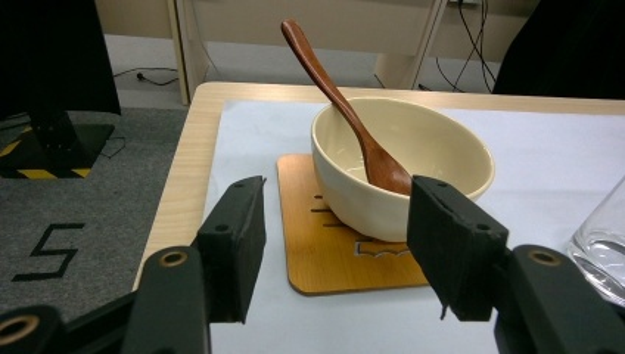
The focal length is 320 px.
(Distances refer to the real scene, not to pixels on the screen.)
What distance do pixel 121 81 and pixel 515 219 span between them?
2044mm

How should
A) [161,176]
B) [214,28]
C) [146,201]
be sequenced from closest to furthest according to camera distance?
[146,201]
[161,176]
[214,28]

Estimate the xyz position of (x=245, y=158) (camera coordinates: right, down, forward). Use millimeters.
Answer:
(-61, -18, 294)

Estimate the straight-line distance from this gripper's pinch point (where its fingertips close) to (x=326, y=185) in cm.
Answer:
8.9

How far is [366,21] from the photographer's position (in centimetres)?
152.2

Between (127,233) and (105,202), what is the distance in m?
0.18

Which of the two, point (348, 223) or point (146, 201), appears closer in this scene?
point (348, 223)

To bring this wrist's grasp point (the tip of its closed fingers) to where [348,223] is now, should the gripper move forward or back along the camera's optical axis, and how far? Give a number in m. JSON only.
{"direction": "forward", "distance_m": 0.099}

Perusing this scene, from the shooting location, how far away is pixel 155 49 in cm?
217.9

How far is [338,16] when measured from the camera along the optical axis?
1.49m

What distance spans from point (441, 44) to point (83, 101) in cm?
164.5

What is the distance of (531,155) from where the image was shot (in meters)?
0.35

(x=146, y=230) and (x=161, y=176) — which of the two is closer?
(x=146, y=230)

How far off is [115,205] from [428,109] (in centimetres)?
113.8

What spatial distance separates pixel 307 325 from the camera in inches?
7.15

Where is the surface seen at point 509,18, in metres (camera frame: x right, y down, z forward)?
(0.974, -0.784, 1.561)

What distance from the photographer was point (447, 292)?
0.08 meters

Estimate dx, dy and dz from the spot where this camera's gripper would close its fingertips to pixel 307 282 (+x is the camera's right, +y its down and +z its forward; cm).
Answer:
(-1.2, 5.8, 8.5)

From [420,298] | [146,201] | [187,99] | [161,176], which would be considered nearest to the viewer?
[420,298]

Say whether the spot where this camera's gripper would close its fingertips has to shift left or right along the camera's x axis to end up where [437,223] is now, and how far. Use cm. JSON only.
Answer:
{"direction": "right", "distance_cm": 2.4}

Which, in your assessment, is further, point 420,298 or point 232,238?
point 420,298

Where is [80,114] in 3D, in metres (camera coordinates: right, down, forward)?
(-1.091, -0.299, 1.495)

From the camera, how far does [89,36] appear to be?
105.6cm

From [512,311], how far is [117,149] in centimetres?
152.4

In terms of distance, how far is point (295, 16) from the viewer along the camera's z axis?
4.809 ft

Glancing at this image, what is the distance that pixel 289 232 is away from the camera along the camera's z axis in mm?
228

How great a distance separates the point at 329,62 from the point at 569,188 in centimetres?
224.3
